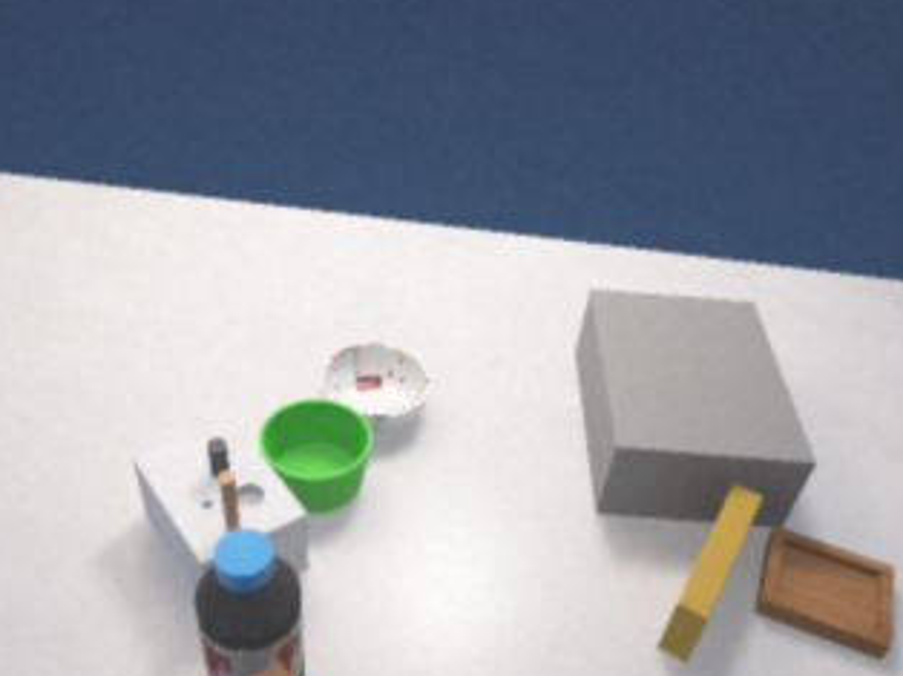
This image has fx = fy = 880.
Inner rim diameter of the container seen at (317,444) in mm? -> 73 mm.
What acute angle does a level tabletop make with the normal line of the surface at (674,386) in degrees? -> 90°.
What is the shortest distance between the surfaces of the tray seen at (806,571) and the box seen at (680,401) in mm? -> 10 mm.
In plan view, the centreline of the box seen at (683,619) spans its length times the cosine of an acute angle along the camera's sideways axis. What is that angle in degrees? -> 60°.
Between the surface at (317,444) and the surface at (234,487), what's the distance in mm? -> 162 mm.
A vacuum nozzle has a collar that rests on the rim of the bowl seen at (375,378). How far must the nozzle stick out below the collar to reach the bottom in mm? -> 28 mm.
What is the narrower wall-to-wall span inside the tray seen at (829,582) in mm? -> 53 mm.
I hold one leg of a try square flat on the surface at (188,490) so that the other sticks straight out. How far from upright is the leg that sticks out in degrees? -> 1°.
